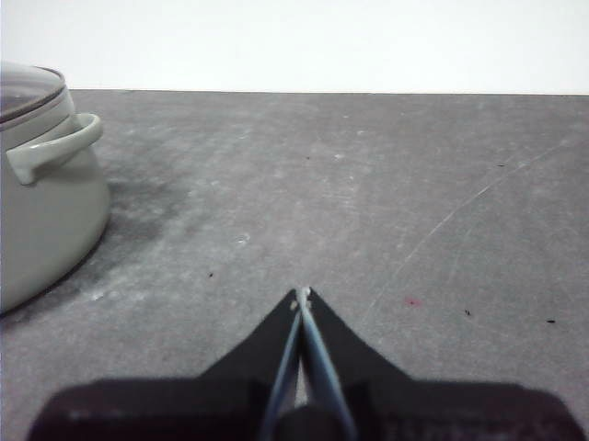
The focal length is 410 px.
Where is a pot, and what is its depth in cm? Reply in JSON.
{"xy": [40, 185], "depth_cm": 28.5}
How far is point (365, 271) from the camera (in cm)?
32.9
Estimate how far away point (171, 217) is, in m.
0.415
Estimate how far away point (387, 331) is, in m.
0.277
